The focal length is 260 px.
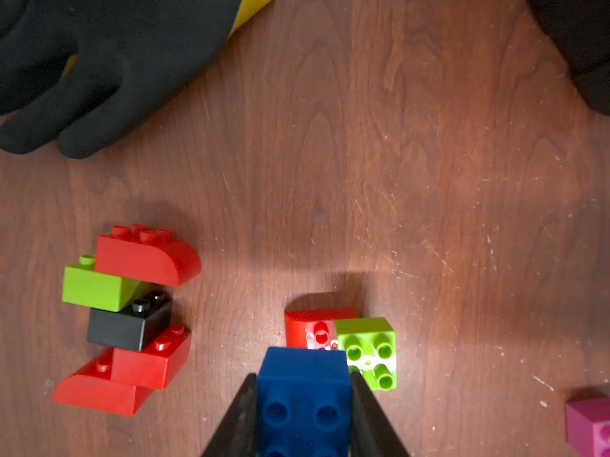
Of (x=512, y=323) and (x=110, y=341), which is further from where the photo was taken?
(x=512, y=323)

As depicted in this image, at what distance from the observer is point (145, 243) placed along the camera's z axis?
146 mm

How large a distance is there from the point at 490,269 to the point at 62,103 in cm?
28.7

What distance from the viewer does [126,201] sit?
17.3 cm

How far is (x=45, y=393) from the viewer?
0.609 ft

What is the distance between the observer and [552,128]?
0.567ft

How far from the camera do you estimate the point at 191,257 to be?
0.168 m

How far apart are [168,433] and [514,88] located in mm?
334

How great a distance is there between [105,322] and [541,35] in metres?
0.316

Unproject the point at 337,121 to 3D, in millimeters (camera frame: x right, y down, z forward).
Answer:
(22, -66, 172)

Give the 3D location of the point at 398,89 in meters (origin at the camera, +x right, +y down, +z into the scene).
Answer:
(0.062, -0.086, 0.170)

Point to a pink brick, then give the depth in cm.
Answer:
(604, 425), 16.8 cm

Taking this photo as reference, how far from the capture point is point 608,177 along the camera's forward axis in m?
0.176

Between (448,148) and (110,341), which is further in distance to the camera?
(448,148)

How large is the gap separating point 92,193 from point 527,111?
295 millimetres

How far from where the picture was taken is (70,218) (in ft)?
0.570

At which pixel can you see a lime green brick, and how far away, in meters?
[370,352], 0.149 meters

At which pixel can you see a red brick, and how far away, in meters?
[309, 326], 0.159 meters

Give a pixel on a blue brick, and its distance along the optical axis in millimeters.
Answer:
(303, 411), 76 millimeters

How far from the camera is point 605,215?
17.7 centimetres
